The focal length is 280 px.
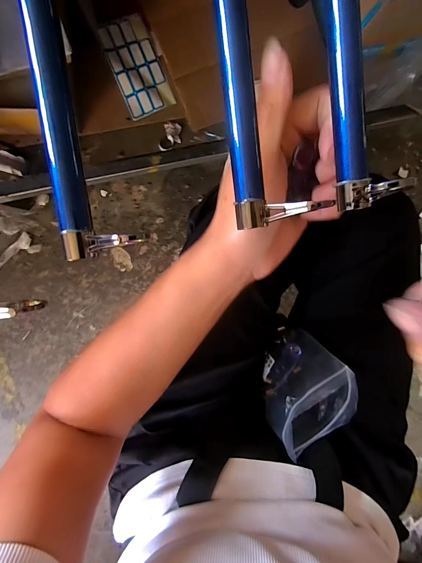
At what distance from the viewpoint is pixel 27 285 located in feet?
2.885

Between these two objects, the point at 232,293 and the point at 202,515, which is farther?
the point at 202,515

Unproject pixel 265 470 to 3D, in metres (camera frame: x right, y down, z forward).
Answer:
(0.054, 0.187, 0.281)

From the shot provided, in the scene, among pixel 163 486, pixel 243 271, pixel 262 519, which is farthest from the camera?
pixel 163 486

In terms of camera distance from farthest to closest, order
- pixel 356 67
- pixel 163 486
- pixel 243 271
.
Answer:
pixel 163 486, pixel 243 271, pixel 356 67

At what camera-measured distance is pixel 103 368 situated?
225 mm

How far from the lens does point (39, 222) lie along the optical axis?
0.854 m

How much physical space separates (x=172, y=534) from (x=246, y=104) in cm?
31.8

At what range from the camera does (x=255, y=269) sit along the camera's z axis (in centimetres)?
19.5

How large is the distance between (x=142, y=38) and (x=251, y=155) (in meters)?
0.794

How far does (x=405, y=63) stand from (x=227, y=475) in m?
0.993

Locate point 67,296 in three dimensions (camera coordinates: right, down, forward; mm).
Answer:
(-462, 49, 916)

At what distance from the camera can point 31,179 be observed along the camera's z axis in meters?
0.658

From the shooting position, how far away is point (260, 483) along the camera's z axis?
0.274 metres

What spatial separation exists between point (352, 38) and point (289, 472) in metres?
0.331

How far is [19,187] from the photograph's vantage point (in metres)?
0.650

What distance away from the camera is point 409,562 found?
1.077 m

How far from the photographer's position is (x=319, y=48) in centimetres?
69.3

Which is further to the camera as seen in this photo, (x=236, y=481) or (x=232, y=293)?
(x=236, y=481)

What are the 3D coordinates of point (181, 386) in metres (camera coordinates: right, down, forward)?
(-0.035, 0.122, 0.330)

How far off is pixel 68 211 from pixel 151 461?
308 millimetres

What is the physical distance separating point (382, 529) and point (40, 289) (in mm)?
938

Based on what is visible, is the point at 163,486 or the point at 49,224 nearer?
the point at 163,486
